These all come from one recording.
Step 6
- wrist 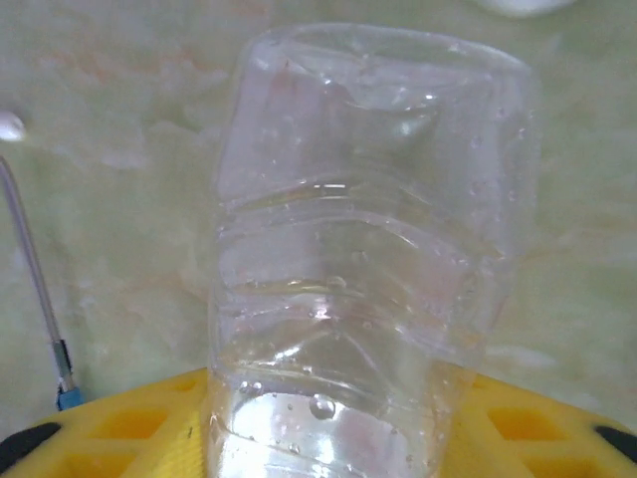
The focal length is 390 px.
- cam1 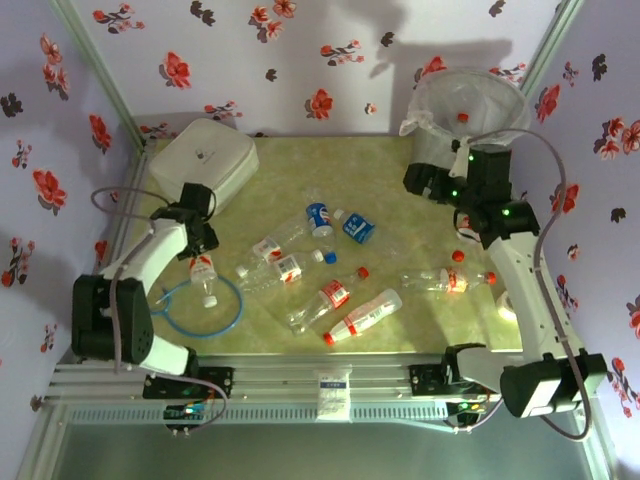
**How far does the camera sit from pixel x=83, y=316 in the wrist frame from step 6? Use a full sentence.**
Pixel x=83, y=316 in the wrist frame from step 6 sits about 7.1 inches away.

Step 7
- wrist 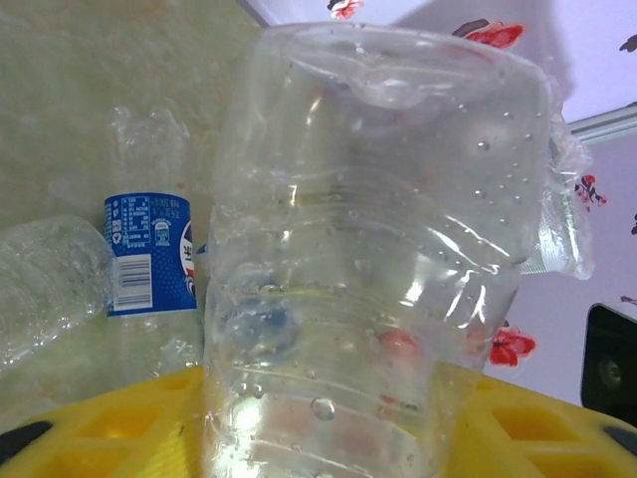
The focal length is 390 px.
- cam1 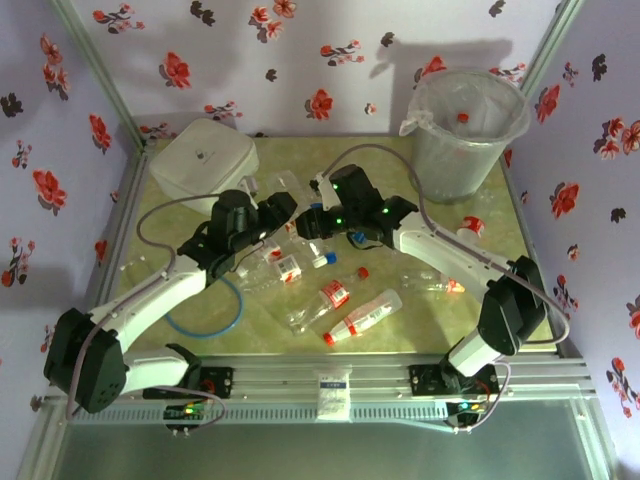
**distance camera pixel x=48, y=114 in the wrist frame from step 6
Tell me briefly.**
7.0 inches, roughly.

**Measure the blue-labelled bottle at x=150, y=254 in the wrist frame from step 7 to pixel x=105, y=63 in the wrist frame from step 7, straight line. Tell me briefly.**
Estimated: 6.7 inches.

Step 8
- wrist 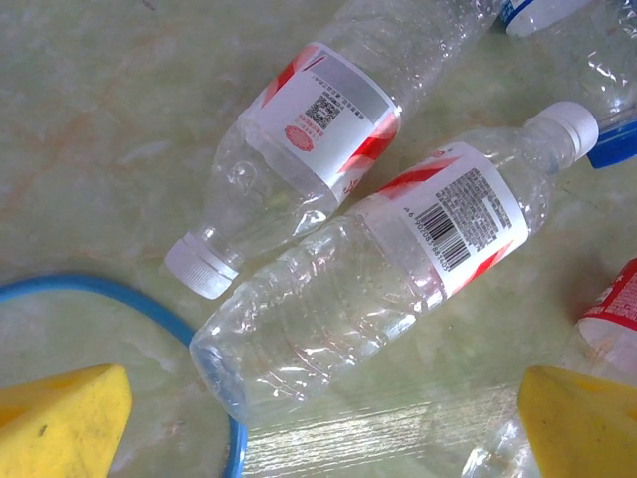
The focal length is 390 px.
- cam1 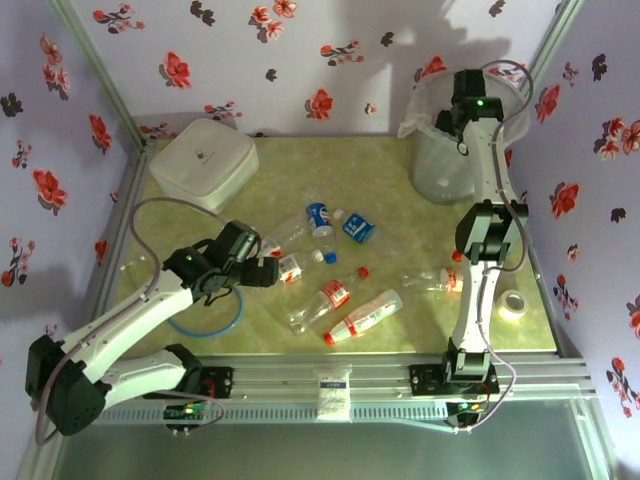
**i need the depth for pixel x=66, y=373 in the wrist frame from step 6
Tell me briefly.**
6.9 inches.

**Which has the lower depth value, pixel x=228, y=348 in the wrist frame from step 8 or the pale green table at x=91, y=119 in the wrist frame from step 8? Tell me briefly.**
It's pixel x=228, y=348 in the wrist frame from step 8.

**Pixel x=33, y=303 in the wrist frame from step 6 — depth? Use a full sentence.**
Pixel x=33, y=303 in the wrist frame from step 6 sits about 7.1 inches away.

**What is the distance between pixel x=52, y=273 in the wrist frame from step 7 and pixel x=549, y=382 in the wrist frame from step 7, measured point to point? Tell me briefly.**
approx 28.0 inches

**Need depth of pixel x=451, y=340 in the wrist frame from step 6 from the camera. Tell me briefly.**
Somewhere near 6.5 inches.

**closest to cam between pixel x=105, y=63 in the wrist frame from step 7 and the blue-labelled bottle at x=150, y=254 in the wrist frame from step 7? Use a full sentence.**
The blue-labelled bottle at x=150, y=254 in the wrist frame from step 7 is closer to the camera.

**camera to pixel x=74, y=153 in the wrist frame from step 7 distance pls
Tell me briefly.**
10.6 inches, roughly.

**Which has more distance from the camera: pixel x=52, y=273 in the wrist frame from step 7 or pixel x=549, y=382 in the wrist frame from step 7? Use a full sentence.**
My answer is pixel x=549, y=382 in the wrist frame from step 7.

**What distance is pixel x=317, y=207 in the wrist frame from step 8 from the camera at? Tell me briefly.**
Approximately 6.9 inches.

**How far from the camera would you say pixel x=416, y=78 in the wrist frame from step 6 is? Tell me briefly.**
Roughly 6.5 inches from the viewpoint.

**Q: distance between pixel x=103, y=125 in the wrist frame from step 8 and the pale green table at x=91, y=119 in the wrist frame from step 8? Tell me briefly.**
They're about 0.3 inches apart.

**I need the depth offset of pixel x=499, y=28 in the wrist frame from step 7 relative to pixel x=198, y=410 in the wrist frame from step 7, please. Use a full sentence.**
Pixel x=499, y=28 in the wrist frame from step 7 is farther by 17.9 inches.

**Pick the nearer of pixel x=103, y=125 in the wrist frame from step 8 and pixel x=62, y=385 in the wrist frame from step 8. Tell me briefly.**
Going with pixel x=62, y=385 in the wrist frame from step 8.

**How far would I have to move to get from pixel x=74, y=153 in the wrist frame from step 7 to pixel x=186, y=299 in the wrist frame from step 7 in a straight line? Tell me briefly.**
It comes to 5.1 inches.

